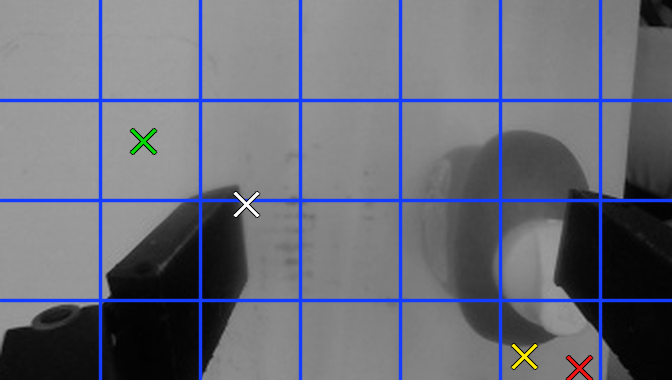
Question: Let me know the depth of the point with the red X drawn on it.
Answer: 31.1 cm.

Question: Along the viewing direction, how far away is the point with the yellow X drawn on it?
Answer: 31.5 cm.

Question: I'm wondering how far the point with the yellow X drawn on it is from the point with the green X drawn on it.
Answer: 32.8 cm.

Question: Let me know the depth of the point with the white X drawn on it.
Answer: 33.4 cm.

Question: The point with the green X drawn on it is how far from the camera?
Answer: 34.1 cm.

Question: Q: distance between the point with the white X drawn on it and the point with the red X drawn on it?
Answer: 27.5 cm.

